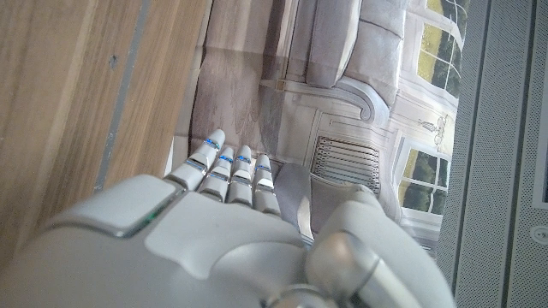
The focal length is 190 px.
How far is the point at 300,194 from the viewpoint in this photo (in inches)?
21.47

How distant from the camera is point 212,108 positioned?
20.20 inches

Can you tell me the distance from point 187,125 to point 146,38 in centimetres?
24.7

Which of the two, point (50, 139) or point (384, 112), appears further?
point (384, 112)

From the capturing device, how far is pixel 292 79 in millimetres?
496

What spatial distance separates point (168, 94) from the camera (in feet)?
1.30

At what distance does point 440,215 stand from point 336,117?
0.46m

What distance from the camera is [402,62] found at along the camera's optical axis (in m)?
0.53

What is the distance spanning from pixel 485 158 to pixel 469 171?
0.10m

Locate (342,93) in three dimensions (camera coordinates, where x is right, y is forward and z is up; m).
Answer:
(0.185, 0.489, 0.155)

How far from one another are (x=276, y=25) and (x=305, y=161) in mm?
340

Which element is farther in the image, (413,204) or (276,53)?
(413,204)

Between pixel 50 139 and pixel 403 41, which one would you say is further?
pixel 403 41

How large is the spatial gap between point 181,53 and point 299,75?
11.06 inches

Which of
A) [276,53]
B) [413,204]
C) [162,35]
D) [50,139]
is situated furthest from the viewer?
[413,204]

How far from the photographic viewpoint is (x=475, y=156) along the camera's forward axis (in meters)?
1.09

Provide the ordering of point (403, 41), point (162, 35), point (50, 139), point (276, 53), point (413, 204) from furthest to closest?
1. point (413, 204)
2. point (403, 41)
3. point (276, 53)
4. point (162, 35)
5. point (50, 139)

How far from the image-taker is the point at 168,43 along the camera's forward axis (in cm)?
34.4

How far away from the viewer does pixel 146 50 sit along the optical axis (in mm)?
281

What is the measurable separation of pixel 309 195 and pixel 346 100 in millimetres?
258

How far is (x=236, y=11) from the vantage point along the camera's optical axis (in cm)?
51.0

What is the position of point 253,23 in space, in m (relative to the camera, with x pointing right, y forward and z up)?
(-0.043, 0.503, 0.331)

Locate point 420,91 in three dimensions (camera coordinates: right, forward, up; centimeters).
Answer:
(43.7, 55.1, 17.9)
